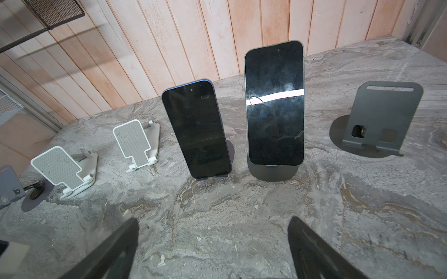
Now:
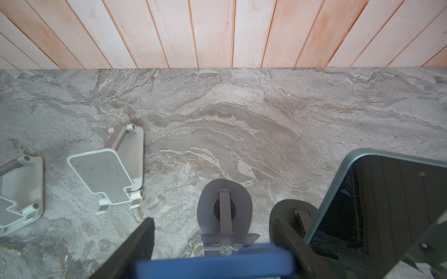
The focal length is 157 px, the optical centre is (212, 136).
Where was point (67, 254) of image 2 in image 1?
[106, 202]
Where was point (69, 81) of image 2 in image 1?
[117, 113]
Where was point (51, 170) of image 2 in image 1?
[101, 159]
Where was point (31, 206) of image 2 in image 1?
[88, 175]
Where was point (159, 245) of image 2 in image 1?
[167, 185]
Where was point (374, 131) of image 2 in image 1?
[328, 85]
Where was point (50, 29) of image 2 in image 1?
[110, 82]
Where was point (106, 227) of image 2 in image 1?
[132, 182]
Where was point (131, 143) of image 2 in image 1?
[151, 132]
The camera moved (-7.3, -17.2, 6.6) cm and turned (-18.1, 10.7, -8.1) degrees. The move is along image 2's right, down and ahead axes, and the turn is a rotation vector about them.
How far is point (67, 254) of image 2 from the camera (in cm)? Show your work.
In image 1: (106, 202)
Lens distortion: small, but non-square pixels can throw off triangulation
Depth by eye: about 23.1 cm
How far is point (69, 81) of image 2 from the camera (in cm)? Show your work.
In image 1: (117, 113)
Lens distortion: small
With the camera's turn undone = (117, 113) rotated by (18.1, -10.7, 8.1) degrees = (64, 29)
Disparity in y = 29 - 81 = -52 px
Pixels from centre = 29 - 136 = -107 px
Depth = (focal length * move down - pixels from centre * move ahead) / disparity = (157 * (-17.2) - (-107) * 6.6) / (-52) = (-2700.4 - (-706.2)) / (-52) = -1994.2 / (-52) = 38.4 cm
